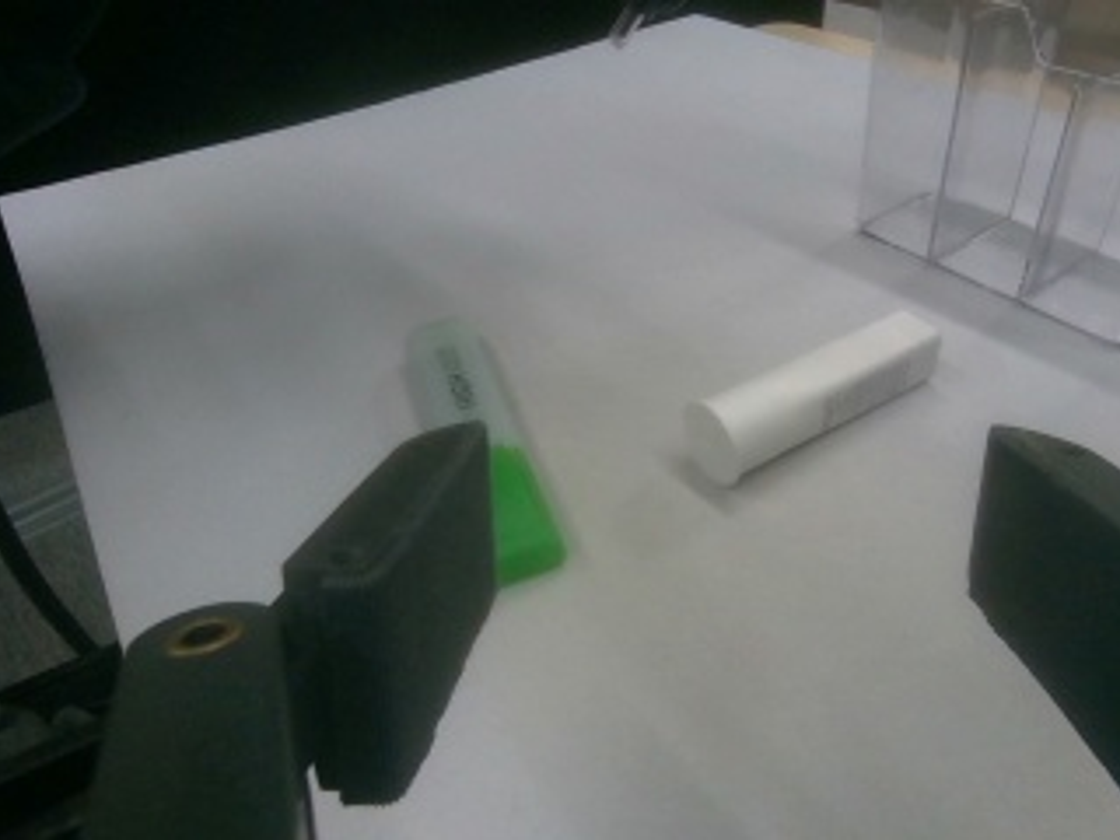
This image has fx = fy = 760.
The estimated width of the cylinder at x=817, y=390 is 0.9 inches.
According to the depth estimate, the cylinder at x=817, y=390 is 9.0 inches from the camera.
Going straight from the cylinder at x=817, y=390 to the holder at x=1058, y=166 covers 4.6 inches.
